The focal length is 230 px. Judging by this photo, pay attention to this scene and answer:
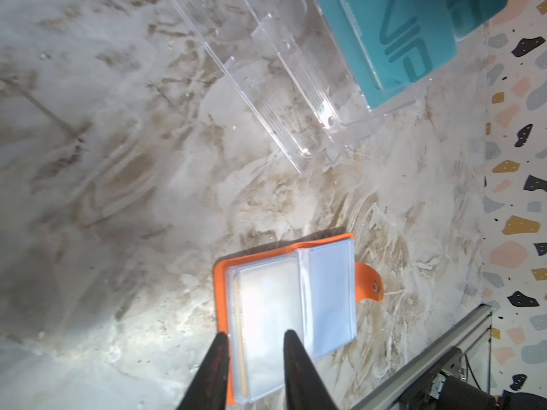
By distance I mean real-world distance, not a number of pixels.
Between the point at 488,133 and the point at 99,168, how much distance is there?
74.8 centimetres

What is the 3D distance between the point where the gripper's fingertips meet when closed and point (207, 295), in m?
0.072

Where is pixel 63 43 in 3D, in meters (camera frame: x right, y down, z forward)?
(-0.105, -0.075, 0.110)

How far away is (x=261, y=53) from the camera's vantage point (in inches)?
7.13

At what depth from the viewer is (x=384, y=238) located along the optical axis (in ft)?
0.947

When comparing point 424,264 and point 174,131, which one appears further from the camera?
point 424,264

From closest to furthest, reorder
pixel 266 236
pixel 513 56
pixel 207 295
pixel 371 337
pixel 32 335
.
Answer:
pixel 32 335 → pixel 207 295 → pixel 266 236 → pixel 371 337 → pixel 513 56

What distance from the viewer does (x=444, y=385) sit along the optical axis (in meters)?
0.352

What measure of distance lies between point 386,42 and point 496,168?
58.6 cm

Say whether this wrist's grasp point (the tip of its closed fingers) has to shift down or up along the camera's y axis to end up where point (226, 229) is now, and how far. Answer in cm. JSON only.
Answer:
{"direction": "up", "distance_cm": 3.8}

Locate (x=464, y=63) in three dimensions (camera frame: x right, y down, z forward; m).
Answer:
(0.328, -0.228, 0.439)

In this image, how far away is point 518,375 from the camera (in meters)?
0.537

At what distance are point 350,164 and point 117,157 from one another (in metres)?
0.208

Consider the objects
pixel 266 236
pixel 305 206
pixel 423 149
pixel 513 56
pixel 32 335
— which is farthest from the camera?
pixel 513 56

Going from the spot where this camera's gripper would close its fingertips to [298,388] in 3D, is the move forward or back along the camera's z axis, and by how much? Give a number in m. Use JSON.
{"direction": "back", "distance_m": 0.027}

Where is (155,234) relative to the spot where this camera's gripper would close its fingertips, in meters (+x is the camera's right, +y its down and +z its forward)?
(-0.064, -0.038, 0.042)

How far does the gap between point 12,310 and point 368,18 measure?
243 mm

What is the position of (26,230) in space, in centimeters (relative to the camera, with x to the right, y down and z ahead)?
(-11.8, 1.1, 10.0)

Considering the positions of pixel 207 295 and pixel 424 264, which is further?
pixel 424 264

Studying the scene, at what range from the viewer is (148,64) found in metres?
0.133

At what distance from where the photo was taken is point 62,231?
108mm

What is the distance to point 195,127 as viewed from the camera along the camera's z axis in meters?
0.150

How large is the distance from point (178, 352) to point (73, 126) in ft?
0.449

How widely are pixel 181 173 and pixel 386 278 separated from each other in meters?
0.269

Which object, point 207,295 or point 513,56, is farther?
point 513,56

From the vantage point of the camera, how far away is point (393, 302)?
0.302 metres

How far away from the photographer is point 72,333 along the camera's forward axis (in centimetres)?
10.9
